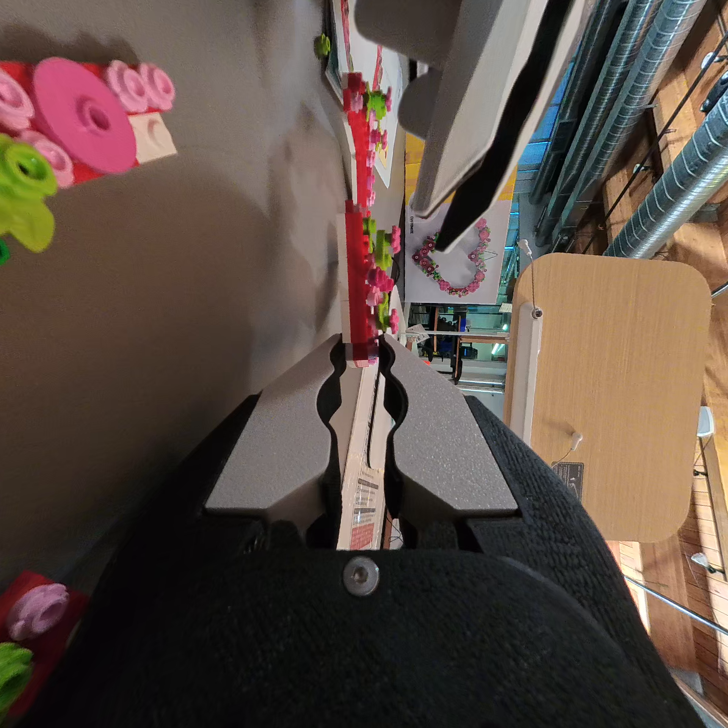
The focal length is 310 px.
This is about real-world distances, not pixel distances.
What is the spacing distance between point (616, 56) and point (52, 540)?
6008mm

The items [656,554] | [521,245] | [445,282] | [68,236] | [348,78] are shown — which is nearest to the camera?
[68,236]

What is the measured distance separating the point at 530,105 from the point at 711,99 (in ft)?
13.400

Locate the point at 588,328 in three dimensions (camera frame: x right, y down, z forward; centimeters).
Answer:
(26.7, -4.2, 36.3)

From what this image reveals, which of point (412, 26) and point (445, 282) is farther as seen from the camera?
point (445, 282)

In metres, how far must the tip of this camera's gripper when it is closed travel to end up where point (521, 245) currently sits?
0.243

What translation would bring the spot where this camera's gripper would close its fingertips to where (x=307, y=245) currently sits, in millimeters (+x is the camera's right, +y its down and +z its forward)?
(-29, -48, 6)

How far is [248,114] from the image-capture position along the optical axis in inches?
4.30

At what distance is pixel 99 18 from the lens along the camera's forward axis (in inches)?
2.49

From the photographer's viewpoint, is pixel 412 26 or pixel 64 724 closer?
pixel 64 724

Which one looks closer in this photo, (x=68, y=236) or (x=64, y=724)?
(x=64, y=724)

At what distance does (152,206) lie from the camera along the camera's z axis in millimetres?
77

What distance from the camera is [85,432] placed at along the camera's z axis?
0.219 feet

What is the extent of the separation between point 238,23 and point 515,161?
108 millimetres

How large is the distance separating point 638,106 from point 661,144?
58.1 centimetres

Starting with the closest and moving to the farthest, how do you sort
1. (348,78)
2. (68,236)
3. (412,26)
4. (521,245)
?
(68,236) → (412,26) → (348,78) → (521,245)

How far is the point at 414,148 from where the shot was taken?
40.0cm

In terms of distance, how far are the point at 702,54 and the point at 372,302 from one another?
568.3 cm

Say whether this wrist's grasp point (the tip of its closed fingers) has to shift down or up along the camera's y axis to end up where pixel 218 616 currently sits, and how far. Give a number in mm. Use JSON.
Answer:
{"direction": "down", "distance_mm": 51}

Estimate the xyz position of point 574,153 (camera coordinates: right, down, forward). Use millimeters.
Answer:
(3294, -3300, 4785)

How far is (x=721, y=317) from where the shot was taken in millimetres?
2847

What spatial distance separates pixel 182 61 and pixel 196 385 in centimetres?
9.0

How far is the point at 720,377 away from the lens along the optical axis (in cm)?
269.8

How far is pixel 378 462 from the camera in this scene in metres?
0.371

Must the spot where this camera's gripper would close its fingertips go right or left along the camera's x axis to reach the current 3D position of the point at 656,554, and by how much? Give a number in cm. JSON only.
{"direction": "right", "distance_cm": 318.5}

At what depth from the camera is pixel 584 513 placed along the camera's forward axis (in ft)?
0.208

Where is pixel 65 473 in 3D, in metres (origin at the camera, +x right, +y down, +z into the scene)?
(-0.062, 0.023, 0.063)
